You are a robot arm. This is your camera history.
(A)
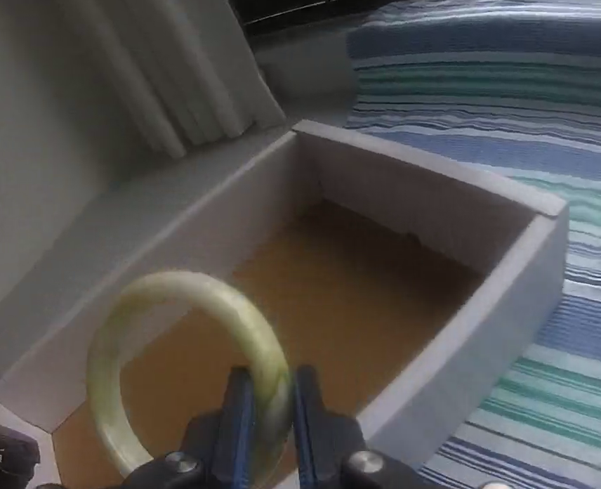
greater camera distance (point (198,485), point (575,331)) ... Point (575,331).
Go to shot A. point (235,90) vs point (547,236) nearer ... Point (547,236).
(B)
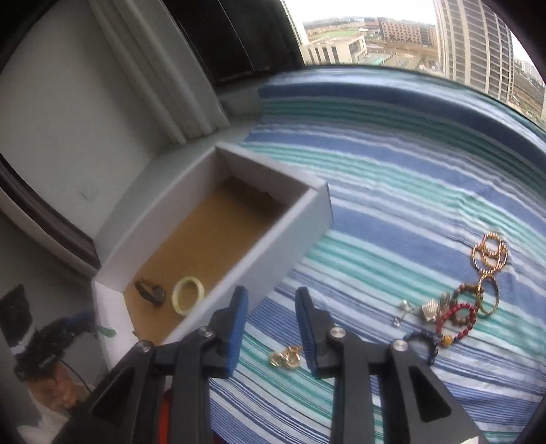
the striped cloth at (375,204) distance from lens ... 34.5 cm.
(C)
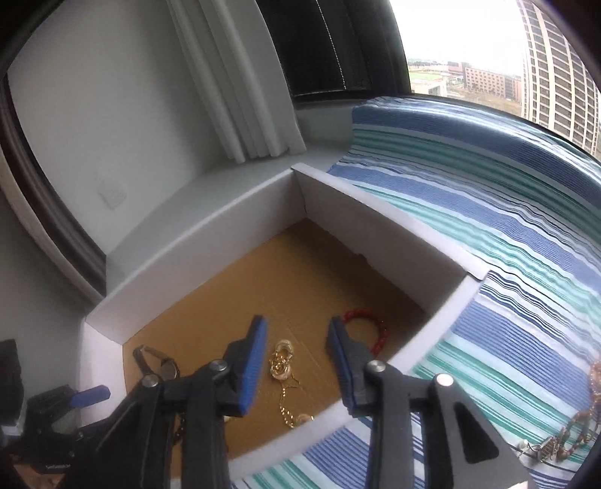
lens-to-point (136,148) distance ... 59.4 cm.
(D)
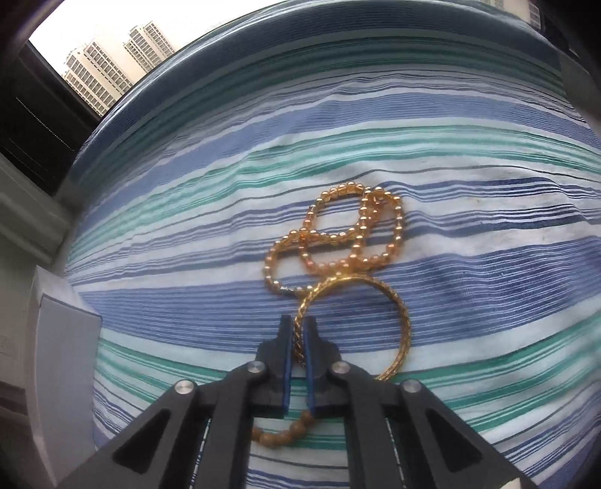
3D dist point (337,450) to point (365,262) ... 11.8 cm.
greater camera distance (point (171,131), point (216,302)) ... Point (171,131).
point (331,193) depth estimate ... 16.6 cm.
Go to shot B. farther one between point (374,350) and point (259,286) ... Point (259,286).
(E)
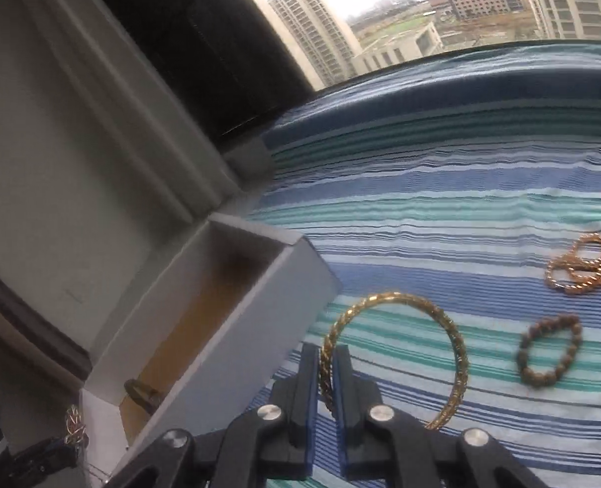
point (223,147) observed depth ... 98.3 cm.
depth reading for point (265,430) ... 7.1 cm.
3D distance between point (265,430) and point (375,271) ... 34.0 cm.
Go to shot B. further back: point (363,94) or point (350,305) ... Point (363,94).
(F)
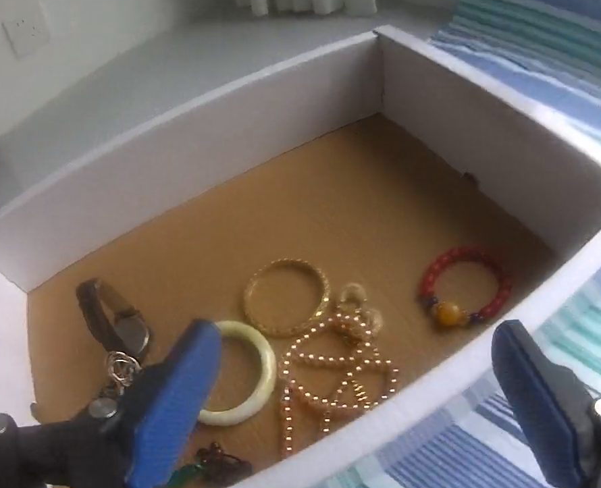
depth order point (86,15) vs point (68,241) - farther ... Point (86,15).
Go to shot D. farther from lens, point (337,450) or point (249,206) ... Point (249,206).
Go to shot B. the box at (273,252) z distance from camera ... 27.5 cm.
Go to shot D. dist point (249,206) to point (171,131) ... 31.0 cm.
